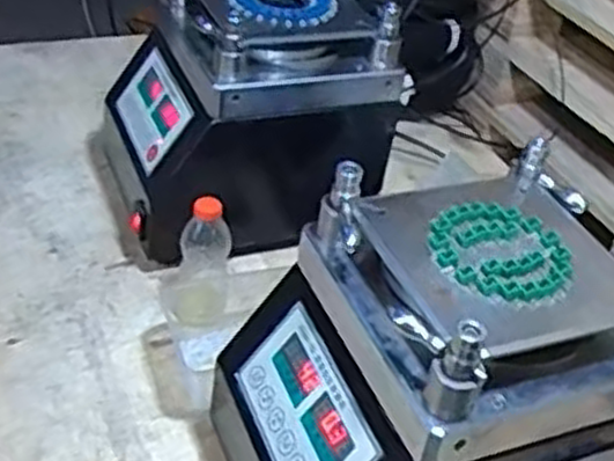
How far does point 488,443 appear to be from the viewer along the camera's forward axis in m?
0.585

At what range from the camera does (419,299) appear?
2.000 ft

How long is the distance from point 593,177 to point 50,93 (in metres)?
0.804

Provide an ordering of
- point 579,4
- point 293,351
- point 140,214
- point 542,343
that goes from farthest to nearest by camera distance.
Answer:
point 579,4
point 140,214
point 293,351
point 542,343

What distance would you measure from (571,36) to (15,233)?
0.939 m

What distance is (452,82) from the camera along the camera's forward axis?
4.365ft

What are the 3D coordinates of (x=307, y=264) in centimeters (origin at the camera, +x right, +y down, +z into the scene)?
(0.0, 2.7, 69.9)

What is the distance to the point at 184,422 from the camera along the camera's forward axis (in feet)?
2.699

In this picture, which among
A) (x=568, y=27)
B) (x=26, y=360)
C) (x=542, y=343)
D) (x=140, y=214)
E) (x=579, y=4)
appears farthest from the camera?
(x=568, y=27)

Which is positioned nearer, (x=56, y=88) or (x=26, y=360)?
(x=26, y=360)

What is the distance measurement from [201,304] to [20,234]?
0.820ft

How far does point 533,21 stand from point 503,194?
746 mm

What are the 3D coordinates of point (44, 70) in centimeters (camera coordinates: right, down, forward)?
(-39.2, -24.0, 130.2)

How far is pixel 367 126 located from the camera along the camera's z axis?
3.463ft

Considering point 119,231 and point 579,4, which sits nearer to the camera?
point 119,231

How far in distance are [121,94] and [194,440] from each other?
429 millimetres

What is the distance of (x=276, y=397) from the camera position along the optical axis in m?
0.691

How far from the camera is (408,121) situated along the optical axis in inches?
52.39

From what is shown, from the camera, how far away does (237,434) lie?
839mm

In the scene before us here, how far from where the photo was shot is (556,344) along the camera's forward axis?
0.590m

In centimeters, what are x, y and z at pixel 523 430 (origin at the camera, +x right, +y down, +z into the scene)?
(14.5, 13.3, 59.4)

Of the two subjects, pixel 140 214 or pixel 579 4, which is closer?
pixel 140 214

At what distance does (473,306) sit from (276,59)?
41.7 centimetres
